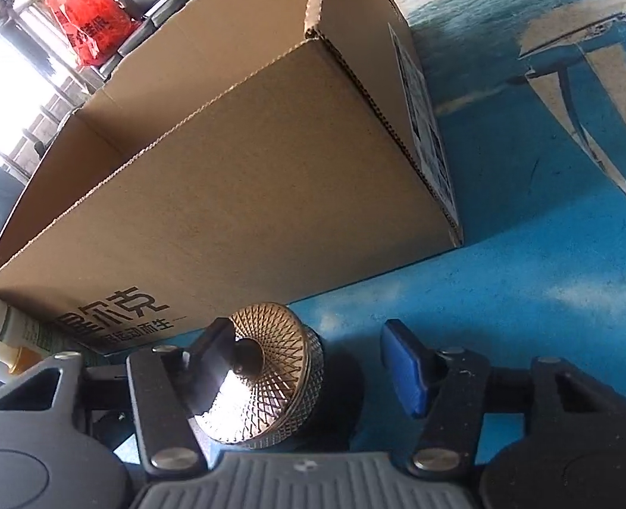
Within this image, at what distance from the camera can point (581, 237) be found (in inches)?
6.01

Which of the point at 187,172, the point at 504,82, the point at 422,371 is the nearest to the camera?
the point at 422,371

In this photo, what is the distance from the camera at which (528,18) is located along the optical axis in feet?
0.768

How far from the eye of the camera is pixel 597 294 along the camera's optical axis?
13.8 centimetres

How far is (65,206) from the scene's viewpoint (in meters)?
0.356

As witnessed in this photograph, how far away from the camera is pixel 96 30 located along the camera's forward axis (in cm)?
119.9

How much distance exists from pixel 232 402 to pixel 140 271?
0.326ft

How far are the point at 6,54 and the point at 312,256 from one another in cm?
195.9

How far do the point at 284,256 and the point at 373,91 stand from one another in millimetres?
86

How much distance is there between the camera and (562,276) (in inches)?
5.94

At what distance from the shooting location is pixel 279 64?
4.59 inches

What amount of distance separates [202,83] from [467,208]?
0.871 ft

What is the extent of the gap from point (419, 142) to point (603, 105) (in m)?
0.102

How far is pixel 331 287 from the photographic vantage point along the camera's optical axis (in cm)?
21.5

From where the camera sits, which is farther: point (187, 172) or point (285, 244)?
point (285, 244)

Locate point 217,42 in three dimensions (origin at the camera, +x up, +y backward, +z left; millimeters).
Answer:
(171, -327, 78)

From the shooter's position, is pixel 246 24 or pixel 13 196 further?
pixel 13 196

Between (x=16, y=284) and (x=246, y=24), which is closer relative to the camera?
(x=16, y=284)

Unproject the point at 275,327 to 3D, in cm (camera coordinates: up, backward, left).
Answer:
(-2.4, -14.6, 1.2)

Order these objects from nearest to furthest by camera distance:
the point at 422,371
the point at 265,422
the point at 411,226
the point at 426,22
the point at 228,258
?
the point at 422,371 → the point at 265,422 → the point at 411,226 → the point at 228,258 → the point at 426,22

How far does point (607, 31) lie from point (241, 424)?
10.45 inches

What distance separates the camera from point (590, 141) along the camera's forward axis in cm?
16.8

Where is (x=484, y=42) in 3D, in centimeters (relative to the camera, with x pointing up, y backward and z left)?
(13.4, -24.8, -11.1)
